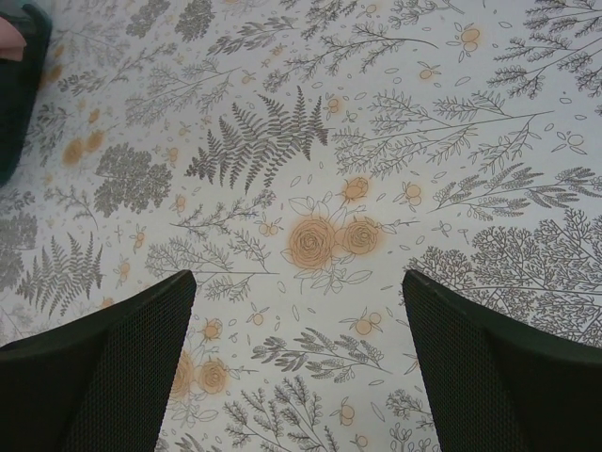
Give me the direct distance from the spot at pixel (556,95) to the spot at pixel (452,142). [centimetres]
Somewhere around 7.1 centimetres.
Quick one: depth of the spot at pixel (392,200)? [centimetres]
The spot at pixel (392,200) sits about 28.0 centimetres away.
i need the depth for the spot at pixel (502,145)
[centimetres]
I'd say 25.5 centimetres.
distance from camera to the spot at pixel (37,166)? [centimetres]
About 50.2 centimetres.
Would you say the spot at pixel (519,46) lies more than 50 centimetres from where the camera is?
no
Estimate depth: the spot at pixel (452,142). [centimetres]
Roughly 27.0 centimetres from the viewpoint.
